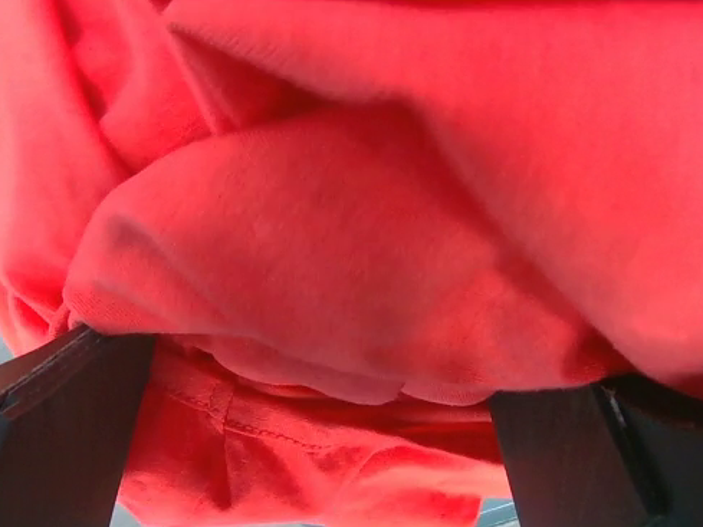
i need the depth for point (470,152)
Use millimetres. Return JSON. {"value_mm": 75}
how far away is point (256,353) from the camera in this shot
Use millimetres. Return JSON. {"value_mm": 115}
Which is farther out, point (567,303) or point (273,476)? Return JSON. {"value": "point (273,476)"}
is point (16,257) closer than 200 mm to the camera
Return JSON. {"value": true}
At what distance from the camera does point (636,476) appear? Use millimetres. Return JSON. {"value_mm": 78}
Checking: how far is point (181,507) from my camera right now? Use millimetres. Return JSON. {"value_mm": 148}
